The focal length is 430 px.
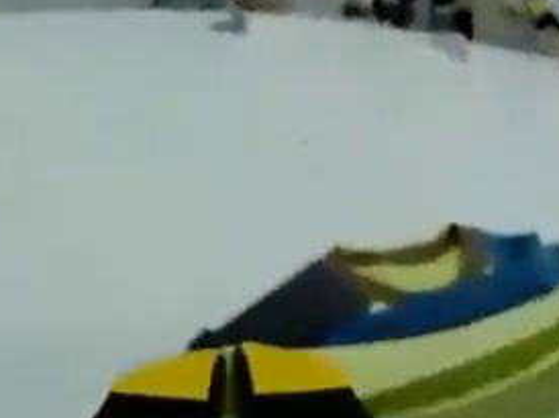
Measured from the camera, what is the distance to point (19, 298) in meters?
0.26

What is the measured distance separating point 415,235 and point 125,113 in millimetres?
374

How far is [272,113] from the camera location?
605 millimetres

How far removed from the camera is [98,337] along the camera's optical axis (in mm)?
251

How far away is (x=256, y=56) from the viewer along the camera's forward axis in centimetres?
84.2

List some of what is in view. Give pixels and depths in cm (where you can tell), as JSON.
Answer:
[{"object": "white table", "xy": [68, 158], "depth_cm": 40.5}, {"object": "pale yellow-green cloth", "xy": [517, 372]}]

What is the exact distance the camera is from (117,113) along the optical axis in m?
0.51

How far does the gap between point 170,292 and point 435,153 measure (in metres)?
0.46

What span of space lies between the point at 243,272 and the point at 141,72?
1.505 feet

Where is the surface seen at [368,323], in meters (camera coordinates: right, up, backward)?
(0.064, -0.082, -0.299)

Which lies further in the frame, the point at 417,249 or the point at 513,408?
the point at 417,249

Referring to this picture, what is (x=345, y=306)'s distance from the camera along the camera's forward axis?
310mm

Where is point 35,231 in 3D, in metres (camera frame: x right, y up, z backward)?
(-0.195, -0.022, -0.311)

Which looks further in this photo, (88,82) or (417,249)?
(88,82)

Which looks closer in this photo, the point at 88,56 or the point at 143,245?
the point at 143,245

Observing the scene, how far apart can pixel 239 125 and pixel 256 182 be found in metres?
0.14

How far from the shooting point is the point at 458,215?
1.551 feet

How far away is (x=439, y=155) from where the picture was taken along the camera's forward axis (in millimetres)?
604
